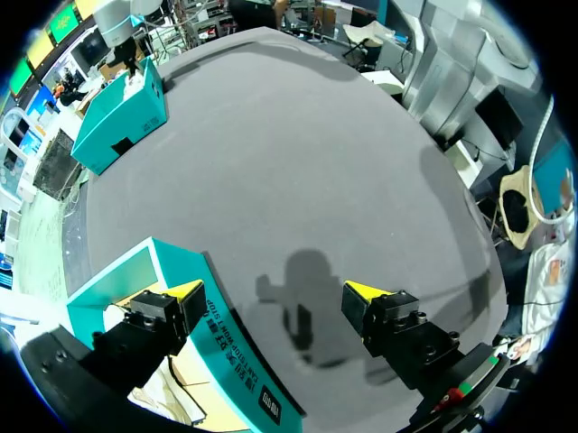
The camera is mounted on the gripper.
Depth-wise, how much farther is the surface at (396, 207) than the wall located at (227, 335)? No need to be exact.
4 inches.
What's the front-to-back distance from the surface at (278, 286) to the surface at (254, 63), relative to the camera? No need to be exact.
8 inches.
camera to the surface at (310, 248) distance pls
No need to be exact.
12 inches.
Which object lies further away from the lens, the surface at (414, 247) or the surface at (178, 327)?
The surface at (414, 247).
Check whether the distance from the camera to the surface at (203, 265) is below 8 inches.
No.
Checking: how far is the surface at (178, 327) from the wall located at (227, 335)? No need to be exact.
7 inches.
